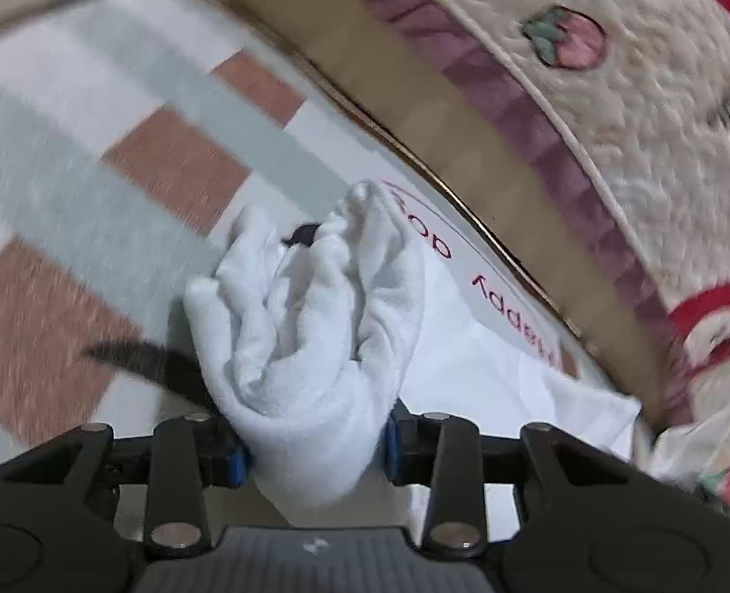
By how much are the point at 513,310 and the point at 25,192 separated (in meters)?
0.421

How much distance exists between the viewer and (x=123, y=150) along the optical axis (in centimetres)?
21.7

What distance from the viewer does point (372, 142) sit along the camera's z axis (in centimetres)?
41.9

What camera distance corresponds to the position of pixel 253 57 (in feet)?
1.153

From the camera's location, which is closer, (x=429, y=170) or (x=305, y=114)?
(x=305, y=114)

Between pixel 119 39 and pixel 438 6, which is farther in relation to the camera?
pixel 438 6

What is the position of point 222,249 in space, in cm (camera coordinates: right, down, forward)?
(-7.2, -2.4, 23.5)

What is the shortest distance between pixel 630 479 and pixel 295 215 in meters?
0.253

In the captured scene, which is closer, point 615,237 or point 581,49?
point 581,49

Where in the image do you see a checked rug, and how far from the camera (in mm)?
[9,225], 155 mm

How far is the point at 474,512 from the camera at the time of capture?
0.066 metres

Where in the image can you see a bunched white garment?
[318,339]

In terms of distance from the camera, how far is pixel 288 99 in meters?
0.354

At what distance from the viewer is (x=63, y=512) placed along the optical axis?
0.187 feet

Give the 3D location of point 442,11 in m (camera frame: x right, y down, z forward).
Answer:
(0.074, -0.249, 0.362)

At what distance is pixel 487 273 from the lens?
0.453 meters

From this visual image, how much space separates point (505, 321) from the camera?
1.419 feet

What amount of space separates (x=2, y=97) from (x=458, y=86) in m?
0.368

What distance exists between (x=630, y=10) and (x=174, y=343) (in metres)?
0.446
